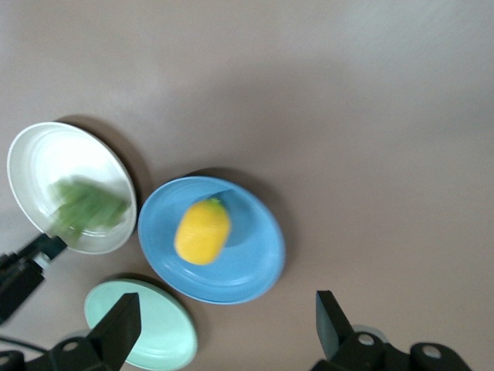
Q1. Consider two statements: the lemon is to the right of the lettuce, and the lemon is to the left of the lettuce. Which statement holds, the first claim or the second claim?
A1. The first claim

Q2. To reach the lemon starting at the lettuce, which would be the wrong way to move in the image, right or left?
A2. Left

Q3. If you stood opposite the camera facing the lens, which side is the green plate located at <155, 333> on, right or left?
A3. Right

